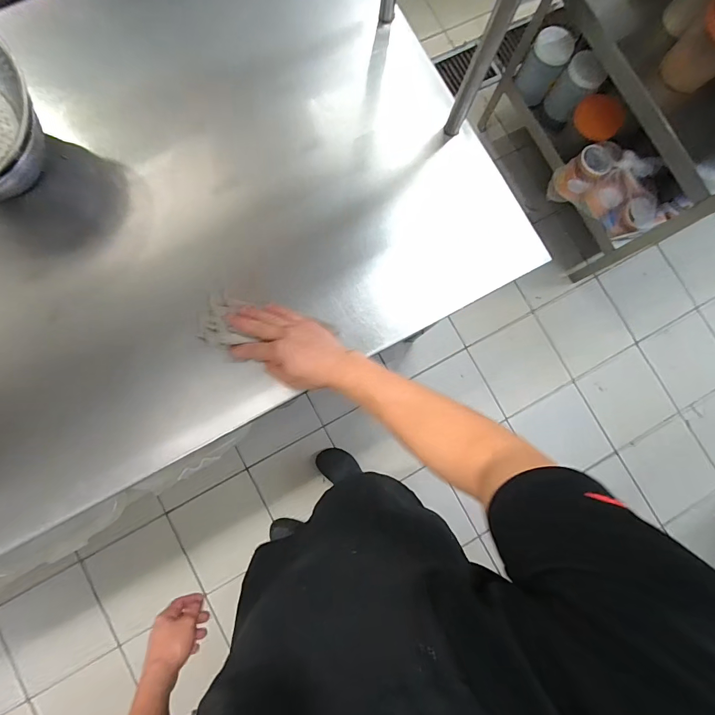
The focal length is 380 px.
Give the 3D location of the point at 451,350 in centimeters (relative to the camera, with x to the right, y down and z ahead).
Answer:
(36.1, -2.5, 145.4)

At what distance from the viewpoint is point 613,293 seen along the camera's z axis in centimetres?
151.0

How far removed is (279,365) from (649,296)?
164.6 cm

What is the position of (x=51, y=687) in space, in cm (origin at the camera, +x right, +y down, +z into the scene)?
(-99.2, 106.8, 122.9)

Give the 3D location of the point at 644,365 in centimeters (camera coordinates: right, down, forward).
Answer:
(114.8, 3.0, 151.6)

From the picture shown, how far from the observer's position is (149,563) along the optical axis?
4.274 ft

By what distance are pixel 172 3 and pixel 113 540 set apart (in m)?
1.478

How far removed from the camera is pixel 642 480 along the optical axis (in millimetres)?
1439

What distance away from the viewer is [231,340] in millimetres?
521

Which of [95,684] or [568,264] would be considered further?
[568,264]

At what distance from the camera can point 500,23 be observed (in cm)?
43.5

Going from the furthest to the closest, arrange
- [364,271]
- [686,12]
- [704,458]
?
[704,458] → [686,12] → [364,271]

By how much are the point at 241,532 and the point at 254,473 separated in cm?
20.5

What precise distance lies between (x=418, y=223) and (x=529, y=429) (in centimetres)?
115.1

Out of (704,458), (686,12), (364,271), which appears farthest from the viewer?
(704,458)

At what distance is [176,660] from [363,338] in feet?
1.659

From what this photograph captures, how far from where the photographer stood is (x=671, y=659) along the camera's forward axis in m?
0.142

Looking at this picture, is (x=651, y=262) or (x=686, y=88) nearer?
(x=686, y=88)

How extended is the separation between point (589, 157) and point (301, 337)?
1201 millimetres

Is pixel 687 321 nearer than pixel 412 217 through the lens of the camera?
No

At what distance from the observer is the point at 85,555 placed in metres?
1.279

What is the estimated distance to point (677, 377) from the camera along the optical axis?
4.929 feet

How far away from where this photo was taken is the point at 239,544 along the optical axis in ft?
4.360
